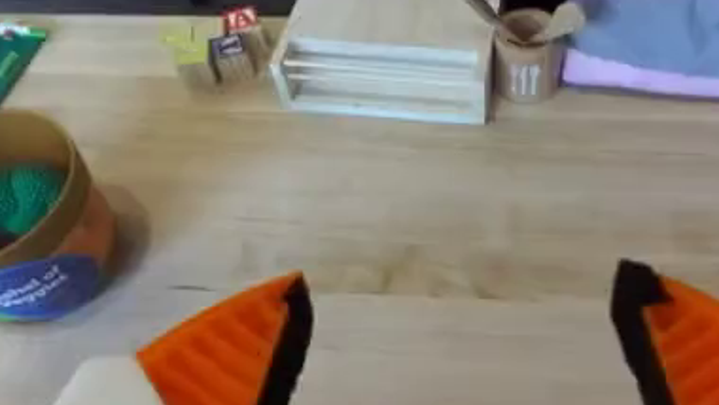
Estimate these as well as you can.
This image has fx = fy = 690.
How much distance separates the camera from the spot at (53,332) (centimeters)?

55.2 centimeters

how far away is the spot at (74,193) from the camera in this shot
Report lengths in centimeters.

50.1 centimeters

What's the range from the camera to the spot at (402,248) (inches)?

21.8 inches

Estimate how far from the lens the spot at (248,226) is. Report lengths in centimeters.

59.1 centimeters

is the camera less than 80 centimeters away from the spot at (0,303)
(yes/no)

yes

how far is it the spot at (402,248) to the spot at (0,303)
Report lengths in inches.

11.2 inches

